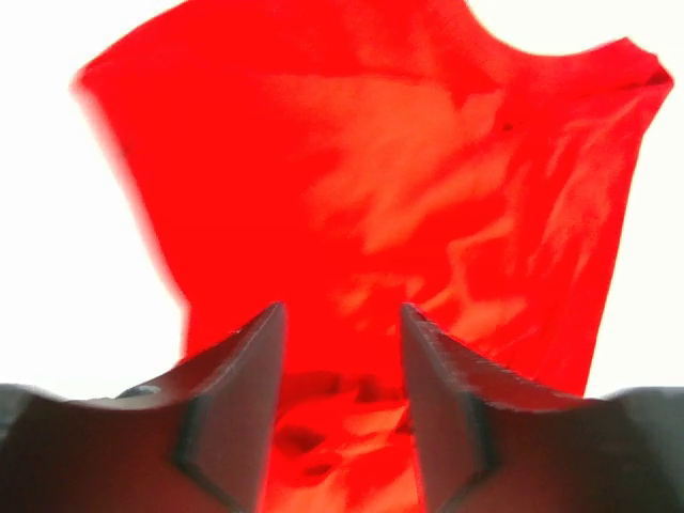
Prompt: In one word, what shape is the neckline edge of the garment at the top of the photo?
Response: Curved

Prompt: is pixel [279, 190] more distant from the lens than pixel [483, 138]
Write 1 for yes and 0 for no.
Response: 0

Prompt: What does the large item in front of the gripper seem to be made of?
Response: It seems to be made of soft, wrinkled fabric.

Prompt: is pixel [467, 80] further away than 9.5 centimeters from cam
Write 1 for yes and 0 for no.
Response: 1

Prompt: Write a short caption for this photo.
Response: Wrinkled garment below gripper fingers

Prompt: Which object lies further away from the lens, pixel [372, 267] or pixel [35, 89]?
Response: pixel [372, 267]

